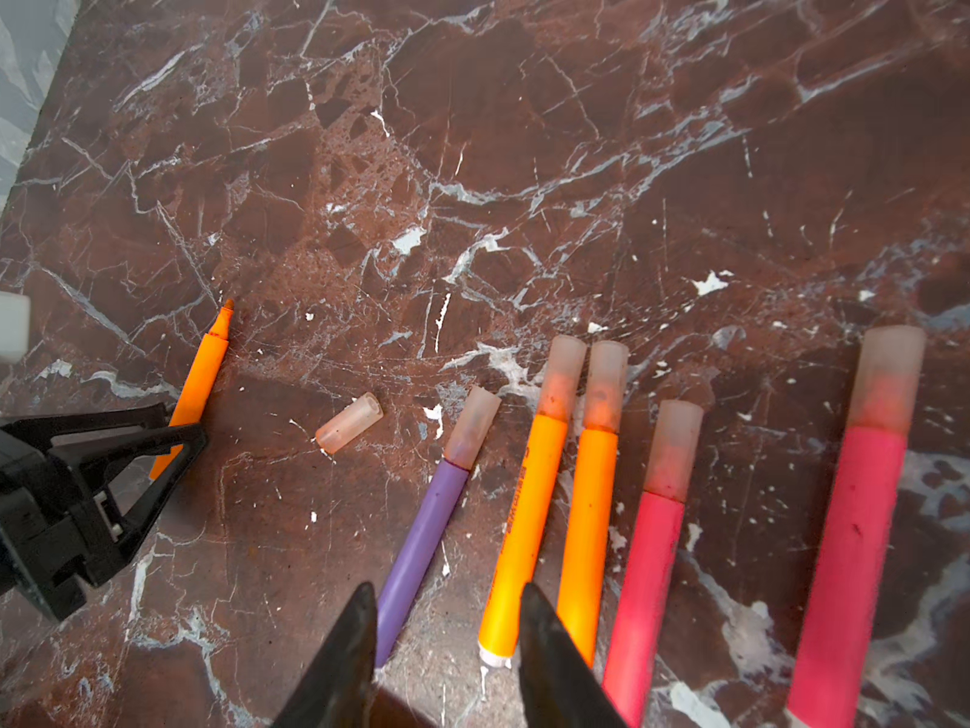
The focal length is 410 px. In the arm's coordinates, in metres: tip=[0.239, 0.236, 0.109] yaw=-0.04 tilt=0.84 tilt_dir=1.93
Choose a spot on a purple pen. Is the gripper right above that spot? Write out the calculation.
Purple pen: at (467, 438)
Spot straight below the gripper: (520, 553)
Error right in the picture ≈ -0.023 m
Error up in the picture ≈ 0.046 m
Picture right, in the arm's axes = (cos(yaw), sin(yaw)) = (cos(-0.04), sin(-0.04)) = (0.999, -0.040)
Picture up, in the arm's axes = (-sin(yaw), cos(yaw)) = (0.040, 0.999)
Move = error right × picture right + error up × picture up = -0.023 × (0.999, -0.040) + 0.046 × (0.040, 0.999) = (-0.021, 0.047) m
Goal = tip + move = (0.239, 0.236) + (-0.021, 0.047) = (0.218, 0.283) m
Distance to move = √((-0.021)² + 0.047²) = 0.051 m
Lined up (within 0.02 m)? 0.051 ≥ 0.02, so no
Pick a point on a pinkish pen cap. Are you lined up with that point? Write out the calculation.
Pinkish pen cap: at (608, 352)
Spot straight below the gripper: (520, 553)
Error right in the picture ≈ 0.043 m
Error up in the picture ≈ 0.077 m
Picture right, in the arm's axes = (cos(yaw), sin(yaw)) = (cos(-0.04), sin(-0.04)) = (0.999, -0.040)
Picture up, in the arm's axes = (-sin(yaw), cos(yaw)) = (0.040, 0.999)
Move = error right × picture right + error up × picture up = 0.043 × (0.999, -0.040) + 0.077 × (0.040, 0.999) = (0.046, 0.075) m
Goal = tip + move = (0.239, 0.236) + (0.046, 0.075) = (0.285, 0.311) m
Distance to move = √(0.046² + 0.075²) = 0.088 m
Lined up (within 0.02 m)? 0.088 ≥ 0.02, so no
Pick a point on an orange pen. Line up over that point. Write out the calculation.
Orange pen: at (204, 370)
Spot straight below the gripper: (520, 553)
Error right in the picture ≈ -0.203 m
Error up in the picture ≈ 0.098 m
Picture right, in the arm's axes = (cos(yaw), sin(yaw)) = (cos(-0.04), sin(-0.04)) = (0.999, -0.040)
Picture up, in the arm's axes = (-sin(yaw), cos(yaw)) = (0.040, 0.999)
Move = error right × picture right + error up × picture up = -0.203 × (0.999, -0.040) + 0.098 × (0.040, 0.999) = (-0.199, 0.106) m
Goal = tip + move = (0.239, 0.236) + (-0.199, 0.106) = (0.040, 0.342) m
Distance to move = √((-0.199)² + 0.106²) = 0.225 m
Already lined up (within 0.02 m)? 0.225 ≥ 0.02, so no
